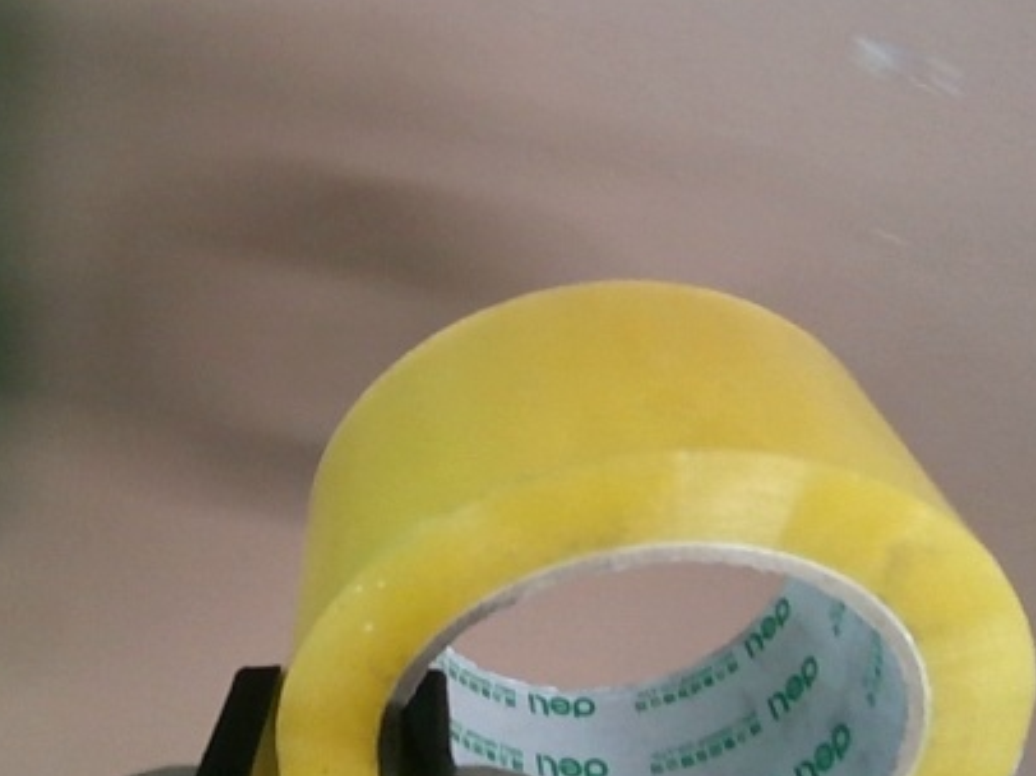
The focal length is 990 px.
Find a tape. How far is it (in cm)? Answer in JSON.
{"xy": [590, 427], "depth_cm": 12.4}
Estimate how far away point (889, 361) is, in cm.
32.9
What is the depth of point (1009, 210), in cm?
30.8
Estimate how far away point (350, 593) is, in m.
0.127
